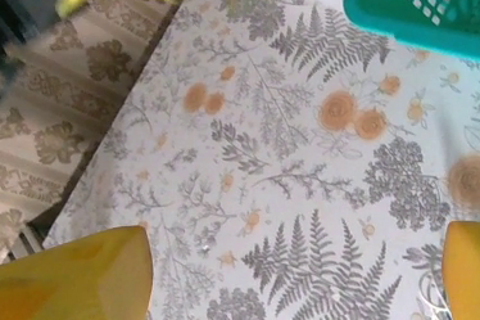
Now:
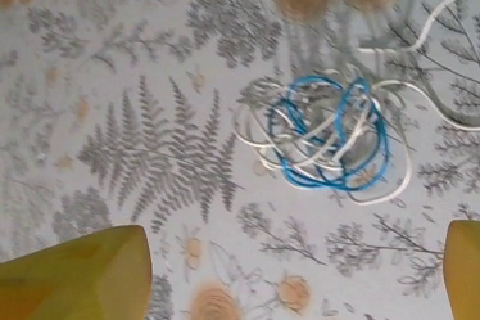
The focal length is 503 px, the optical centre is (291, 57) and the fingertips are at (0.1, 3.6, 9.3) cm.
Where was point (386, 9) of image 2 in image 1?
out of view
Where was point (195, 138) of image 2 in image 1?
[359, 276]
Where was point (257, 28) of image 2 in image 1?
[428, 203]
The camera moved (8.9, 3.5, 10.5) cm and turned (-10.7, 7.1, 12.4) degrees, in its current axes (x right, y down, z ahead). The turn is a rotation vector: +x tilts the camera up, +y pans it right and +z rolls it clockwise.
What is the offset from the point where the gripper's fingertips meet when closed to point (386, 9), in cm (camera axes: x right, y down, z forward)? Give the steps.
In image 1: out of view, so can't triangulate
Depth by eye ≈ 25.1 cm
Right of the camera = (x - centre x) × depth / focal length = (386 - 291) × 25.1 / 503 = 4.7 cm
Down from the camera = (y - centre y) × depth / focal length = (9 - 57) × 25.1 / 503 = -2.4 cm
From the fingertips = (right, down, depth) - fingertips = (4.7, -2.4, 25.1) - (0.1, 3.6, 9.3) = (4.6, -6.0, 15.8) cm
Between the fingers? no
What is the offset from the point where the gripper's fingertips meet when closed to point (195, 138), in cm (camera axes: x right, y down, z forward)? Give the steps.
In image 1: (359, 276)
Lens distortion: small
Corrected for the turn = (359, 276) rotated by (10.7, -7.1, -12.4) degrees = (327, 159)
Disparity in x = 327 - 195 = 132 px
Pixels from centre = 327 - 291 = 36 px
Depth = (focal length × move right - pixels from centre × move ahead) / disparity = (503 × 8.9 - 36 × 10.5) / 132 = (4476.7 - 378) / 132 = 4098.7 / 132 = 31.1 cm
Right of the camera = (x - centre x) × depth / focal length = (195 - 291) × 31.1 / 503 = -5.9 cm
Down from the camera = (y - centre y) × depth / focal length = (138 - 57) × 31.1 / 503 = 5.0 cm
From the fingertips = (right, down, depth) - fingertips = (-5.9, 5.0, 31.1) - (0.1, 3.6, 9.3) = (-6.0, 1.4, 21.8) cm
Between the fingers? no
